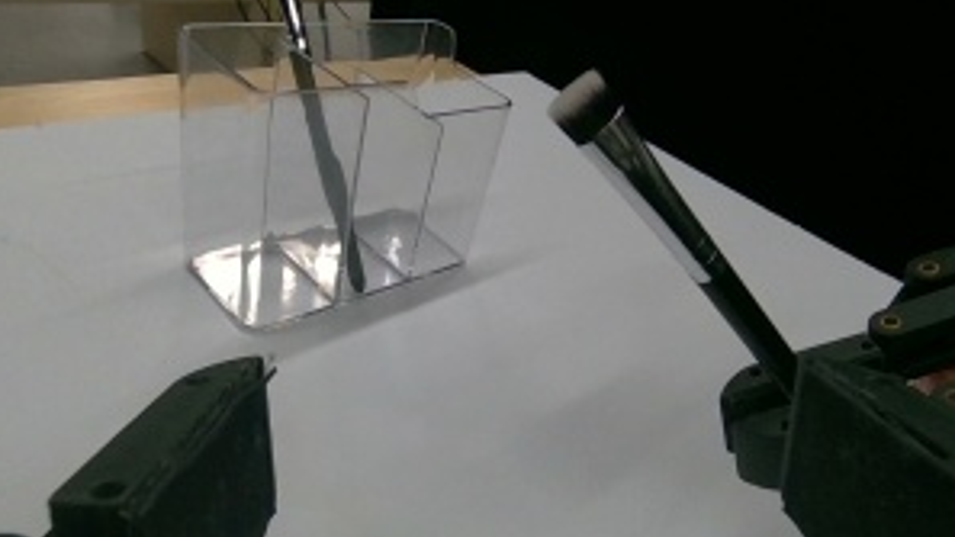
For a two-finger grasp, how wide is the organizer?
~13.1 centimetres
